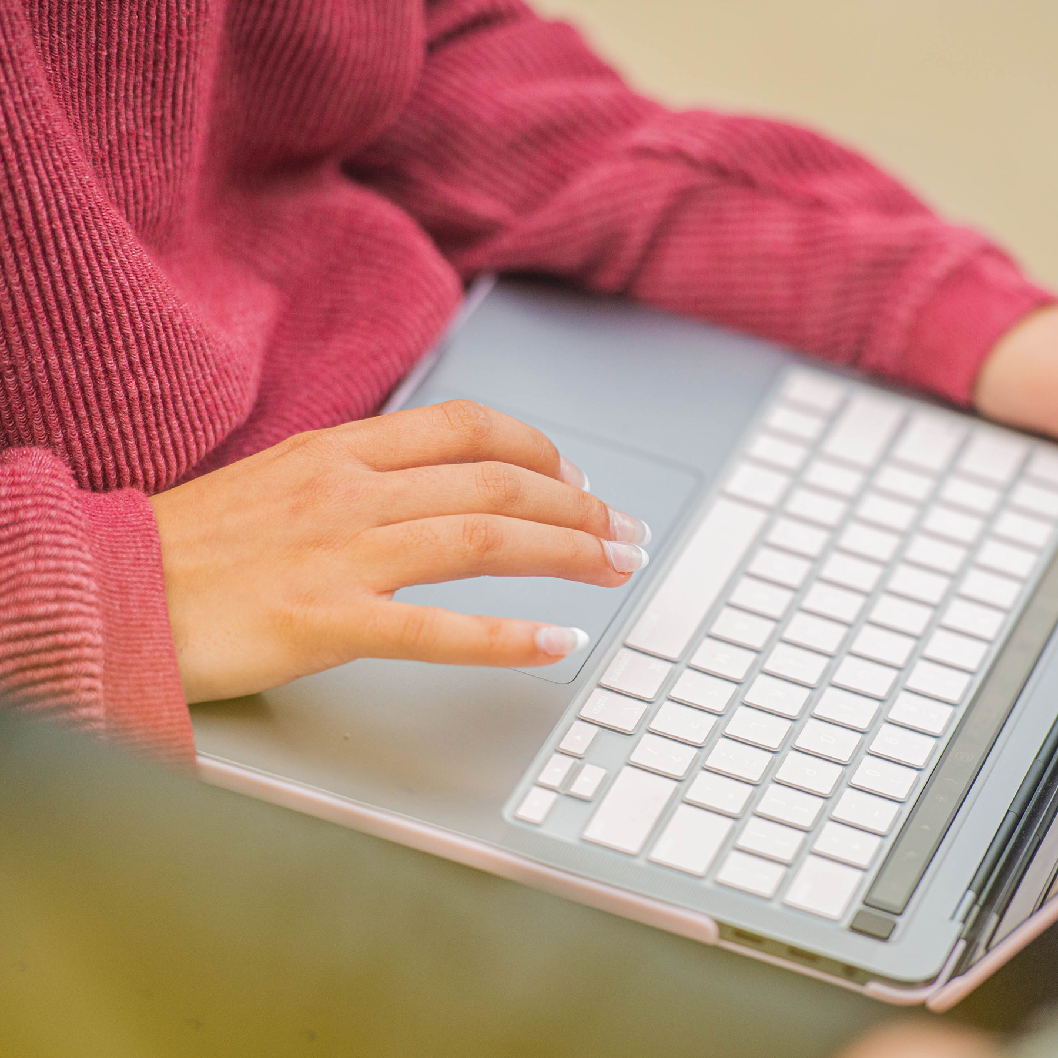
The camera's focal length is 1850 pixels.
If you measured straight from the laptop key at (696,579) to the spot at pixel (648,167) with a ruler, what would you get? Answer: approx. 0.174 metres
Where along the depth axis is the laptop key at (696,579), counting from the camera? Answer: approx. 0.580 metres
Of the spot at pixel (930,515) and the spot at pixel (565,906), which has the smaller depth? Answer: the spot at pixel (565,906)
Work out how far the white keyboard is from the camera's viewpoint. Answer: approx. 0.569 metres
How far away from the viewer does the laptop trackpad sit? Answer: approx. 0.570 metres
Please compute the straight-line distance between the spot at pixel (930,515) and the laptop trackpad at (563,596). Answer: approx. 0.128 metres
